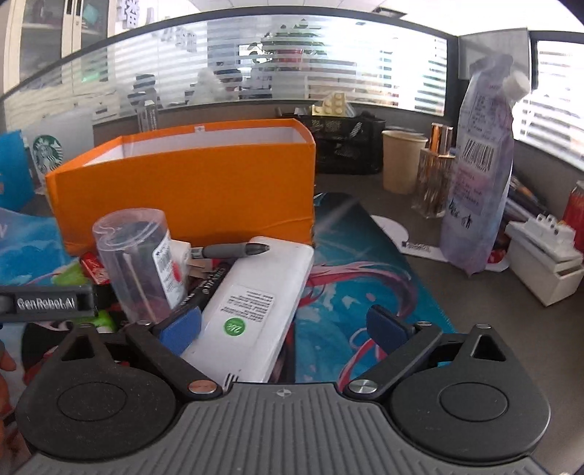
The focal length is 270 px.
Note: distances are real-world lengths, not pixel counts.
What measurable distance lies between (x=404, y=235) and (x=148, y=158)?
27.9 centimetres

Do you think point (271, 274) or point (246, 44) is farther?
point (246, 44)

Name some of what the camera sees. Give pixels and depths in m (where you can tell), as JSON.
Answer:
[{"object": "beige cup", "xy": [402, 161], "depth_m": 0.381}, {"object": "white power bank", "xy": [256, 300], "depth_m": 0.172}, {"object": "red can", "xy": [575, 205]}, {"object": "open orange box", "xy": [190, 190], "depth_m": 0.228}, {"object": "purple refill pouch", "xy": [478, 164], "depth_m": 0.192}, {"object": "white box", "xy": [544, 256]}]

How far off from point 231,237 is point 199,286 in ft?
0.23

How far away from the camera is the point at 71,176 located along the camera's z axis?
0.696 ft

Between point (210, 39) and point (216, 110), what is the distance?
0.555ft

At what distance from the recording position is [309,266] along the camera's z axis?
20.7 cm

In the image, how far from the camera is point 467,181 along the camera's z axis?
0.689 feet

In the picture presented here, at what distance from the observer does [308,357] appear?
0.533ft

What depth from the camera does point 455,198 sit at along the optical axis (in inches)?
9.17

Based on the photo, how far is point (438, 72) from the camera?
466mm

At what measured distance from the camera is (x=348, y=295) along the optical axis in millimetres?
211

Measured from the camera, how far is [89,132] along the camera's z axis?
0.38 metres

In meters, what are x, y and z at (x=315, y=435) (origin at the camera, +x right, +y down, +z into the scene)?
(0.006, 0.036, 0.042)

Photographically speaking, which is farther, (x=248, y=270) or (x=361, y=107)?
(x=361, y=107)

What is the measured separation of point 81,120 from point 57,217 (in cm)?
22.2

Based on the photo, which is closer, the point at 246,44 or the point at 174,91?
the point at 246,44

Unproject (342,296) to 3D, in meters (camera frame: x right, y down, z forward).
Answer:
(0.049, 0.042, 0.211)
